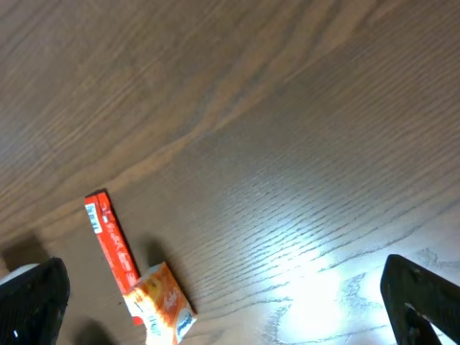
From the camera's view, which way, right or left, would the gripper need to slide to meet the small crinkled packet seen at [157, 302]?

left

Would you agree or disagree with calling it a mistake to say the red packet seen at [105, 225] is left of the gripper from the camera's view?

disagree

